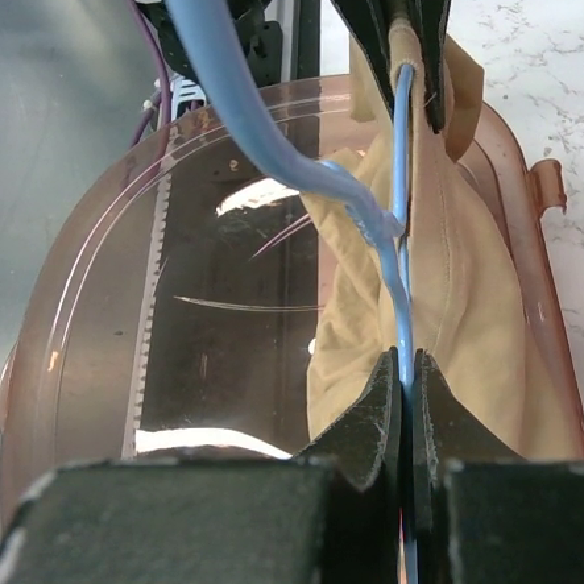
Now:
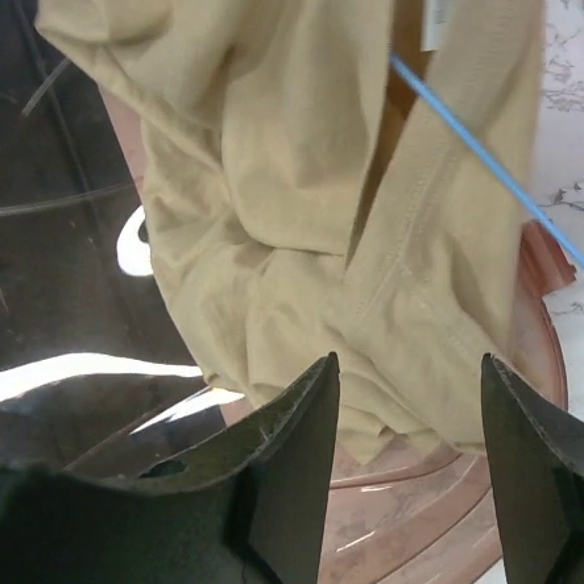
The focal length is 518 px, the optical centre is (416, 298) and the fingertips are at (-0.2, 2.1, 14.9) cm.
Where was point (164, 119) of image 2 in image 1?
[353, 268]
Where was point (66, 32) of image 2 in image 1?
[316, 196]
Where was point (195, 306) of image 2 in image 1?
[326, 414]
